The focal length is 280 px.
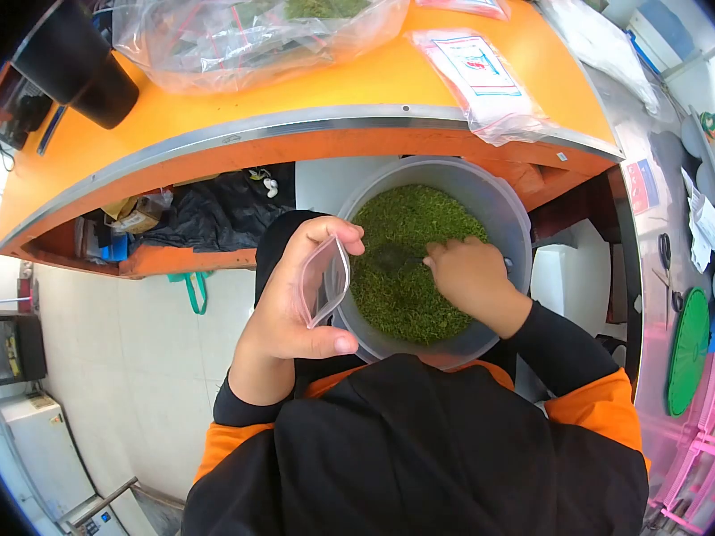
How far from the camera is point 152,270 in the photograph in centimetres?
93.0

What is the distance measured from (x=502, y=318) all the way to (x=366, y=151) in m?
0.211

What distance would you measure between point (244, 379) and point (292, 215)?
0.746 meters

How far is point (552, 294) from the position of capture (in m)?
0.512

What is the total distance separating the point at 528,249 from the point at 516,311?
102 mm

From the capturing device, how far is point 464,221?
1.251ft

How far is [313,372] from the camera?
14.84 inches

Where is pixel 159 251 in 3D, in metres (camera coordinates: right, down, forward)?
(-0.826, -0.071, 0.928)

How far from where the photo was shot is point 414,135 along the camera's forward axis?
0.227 metres

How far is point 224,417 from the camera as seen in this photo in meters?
0.258

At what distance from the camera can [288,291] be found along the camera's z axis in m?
0.174

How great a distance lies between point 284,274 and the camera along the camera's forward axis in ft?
0.581

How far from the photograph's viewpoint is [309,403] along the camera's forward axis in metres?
0.232

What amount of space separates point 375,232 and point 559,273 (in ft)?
1.537

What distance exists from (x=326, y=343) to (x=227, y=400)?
19.9 centimetres

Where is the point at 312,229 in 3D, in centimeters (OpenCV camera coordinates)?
(-2.9, -2.4, 17.2)

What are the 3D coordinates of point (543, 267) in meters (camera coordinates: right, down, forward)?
(0.413, -0.002, 0.511)

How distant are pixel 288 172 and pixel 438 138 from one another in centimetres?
76.8
